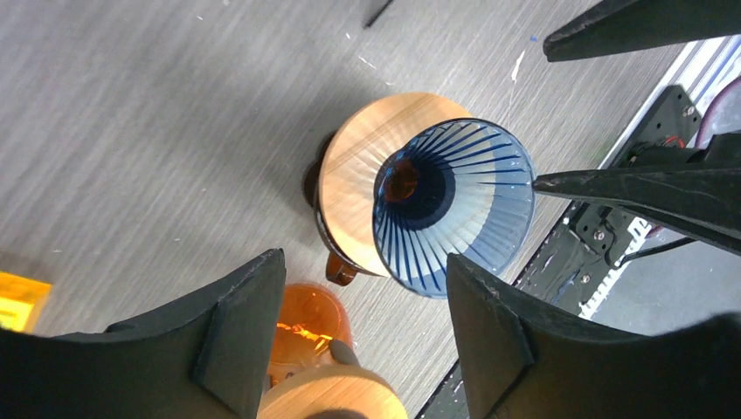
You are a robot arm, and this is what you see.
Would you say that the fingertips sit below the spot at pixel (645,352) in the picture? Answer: no
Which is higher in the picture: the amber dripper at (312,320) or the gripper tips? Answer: the gripper tips
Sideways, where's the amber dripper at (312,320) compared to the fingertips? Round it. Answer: 0.04 meters left
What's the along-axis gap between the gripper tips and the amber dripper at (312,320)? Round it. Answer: 0.05 meters
